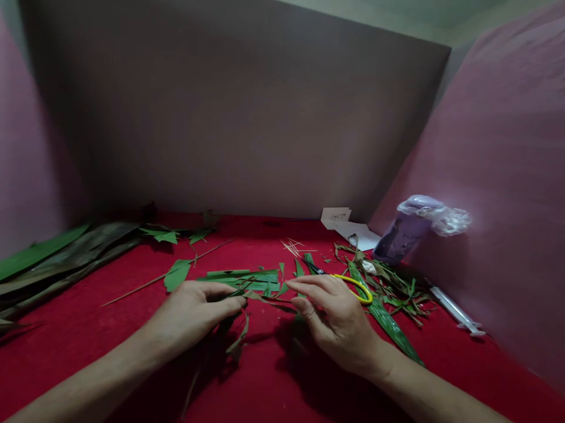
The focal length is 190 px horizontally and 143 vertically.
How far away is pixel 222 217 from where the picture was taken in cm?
56.5

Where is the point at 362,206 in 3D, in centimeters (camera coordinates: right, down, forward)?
(28.4, -2.2, 64.6)

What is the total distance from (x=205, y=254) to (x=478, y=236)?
0.534 m

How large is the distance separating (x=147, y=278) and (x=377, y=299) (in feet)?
1.360

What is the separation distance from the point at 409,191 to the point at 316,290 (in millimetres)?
438

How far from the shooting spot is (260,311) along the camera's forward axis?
28.8cm

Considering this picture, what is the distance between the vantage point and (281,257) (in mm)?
426

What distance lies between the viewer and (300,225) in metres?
0.614

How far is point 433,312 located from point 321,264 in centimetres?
22.5

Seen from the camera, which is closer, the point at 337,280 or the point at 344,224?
the point at 337,280

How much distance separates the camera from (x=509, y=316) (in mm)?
284

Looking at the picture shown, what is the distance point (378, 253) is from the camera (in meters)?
0.448

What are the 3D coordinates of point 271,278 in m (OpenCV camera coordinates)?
(-0.020, 0.172, 0.357)

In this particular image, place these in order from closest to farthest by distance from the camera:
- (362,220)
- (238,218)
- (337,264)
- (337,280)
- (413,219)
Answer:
(337,280), (413,219), (337,264), (238,218), (362,220)

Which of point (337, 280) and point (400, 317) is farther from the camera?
point (400, 317)

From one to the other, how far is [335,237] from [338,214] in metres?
0.159

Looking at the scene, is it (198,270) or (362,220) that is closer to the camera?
(198,270)

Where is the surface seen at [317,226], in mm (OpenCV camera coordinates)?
(117, 66, 610)

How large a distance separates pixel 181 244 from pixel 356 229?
1.625 feet

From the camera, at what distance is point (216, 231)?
48.9 cm

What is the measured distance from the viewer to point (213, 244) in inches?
17.59

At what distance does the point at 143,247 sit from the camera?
410 mm

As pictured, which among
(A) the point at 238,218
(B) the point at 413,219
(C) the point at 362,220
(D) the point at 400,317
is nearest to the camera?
(D) the point at 400,317
